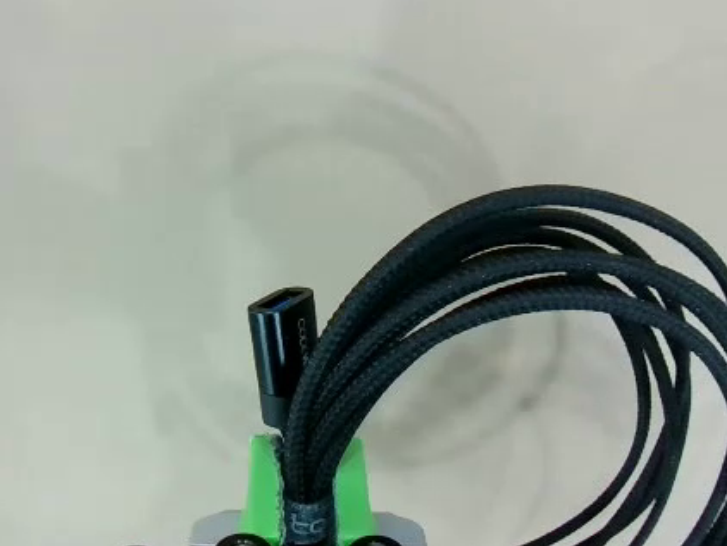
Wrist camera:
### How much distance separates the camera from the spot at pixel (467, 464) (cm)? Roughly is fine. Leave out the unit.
23

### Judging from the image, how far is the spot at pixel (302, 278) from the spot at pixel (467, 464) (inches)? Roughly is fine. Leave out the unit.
4

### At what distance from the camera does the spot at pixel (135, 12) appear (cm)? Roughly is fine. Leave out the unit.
18

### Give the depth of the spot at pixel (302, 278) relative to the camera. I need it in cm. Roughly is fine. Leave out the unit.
20

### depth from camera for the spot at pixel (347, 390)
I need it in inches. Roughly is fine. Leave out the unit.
5

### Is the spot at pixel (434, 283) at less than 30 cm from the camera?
Yep.

